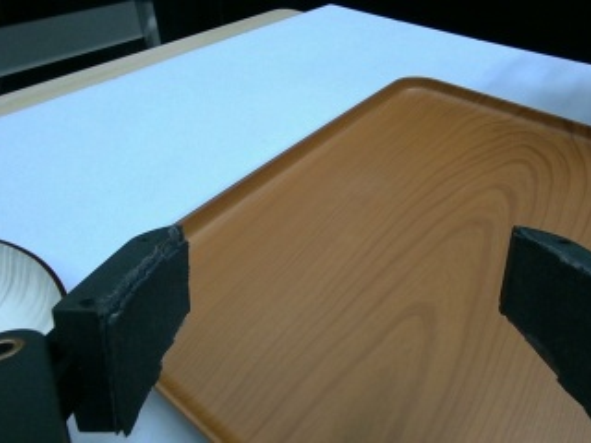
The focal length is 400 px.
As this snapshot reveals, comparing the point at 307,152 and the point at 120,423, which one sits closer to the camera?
the point at 120,423

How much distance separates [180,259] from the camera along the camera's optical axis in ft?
0.300

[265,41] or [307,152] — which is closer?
[307,152]

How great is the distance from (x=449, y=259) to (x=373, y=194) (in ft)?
0.238

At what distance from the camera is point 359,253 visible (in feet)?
0.791

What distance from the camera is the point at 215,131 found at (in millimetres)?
353

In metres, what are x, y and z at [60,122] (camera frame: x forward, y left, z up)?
(0.360, 0.208, 0.087)

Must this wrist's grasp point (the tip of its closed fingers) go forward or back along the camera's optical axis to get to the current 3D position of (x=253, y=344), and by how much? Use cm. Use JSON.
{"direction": "forward", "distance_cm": 8.3}

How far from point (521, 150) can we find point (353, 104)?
0.158 meters

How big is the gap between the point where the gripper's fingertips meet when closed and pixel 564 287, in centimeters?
5.3

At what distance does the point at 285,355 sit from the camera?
19.1cm

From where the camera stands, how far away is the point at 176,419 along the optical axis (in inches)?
6.75

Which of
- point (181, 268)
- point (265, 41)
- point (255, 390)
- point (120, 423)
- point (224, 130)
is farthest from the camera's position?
point (265, 41)

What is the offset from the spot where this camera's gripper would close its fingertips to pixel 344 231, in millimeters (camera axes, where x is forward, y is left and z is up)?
(143, -18, 1)

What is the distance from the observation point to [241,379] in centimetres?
18.3

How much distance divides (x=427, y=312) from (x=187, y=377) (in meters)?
0.124

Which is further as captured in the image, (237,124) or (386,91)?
(386,91)

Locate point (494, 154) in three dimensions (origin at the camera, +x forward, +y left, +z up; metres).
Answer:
(0.325, -0.164, 0.056)

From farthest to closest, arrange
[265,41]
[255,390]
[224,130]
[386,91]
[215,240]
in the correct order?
[265,41] → [386,91] → [224,130] → [215,240] → [255,390]

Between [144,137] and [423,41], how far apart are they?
39.4 centimetres

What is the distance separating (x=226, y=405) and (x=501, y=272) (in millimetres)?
168

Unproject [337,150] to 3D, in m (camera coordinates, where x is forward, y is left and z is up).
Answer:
(0.326, -0.034, 0.058)

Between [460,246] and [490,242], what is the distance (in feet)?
0.068

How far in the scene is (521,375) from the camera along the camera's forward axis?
7.20 inches

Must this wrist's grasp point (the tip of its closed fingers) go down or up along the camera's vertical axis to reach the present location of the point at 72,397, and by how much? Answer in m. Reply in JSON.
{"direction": "down", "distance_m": 0.020}

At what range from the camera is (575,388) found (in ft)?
0.247

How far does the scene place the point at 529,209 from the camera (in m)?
0.272
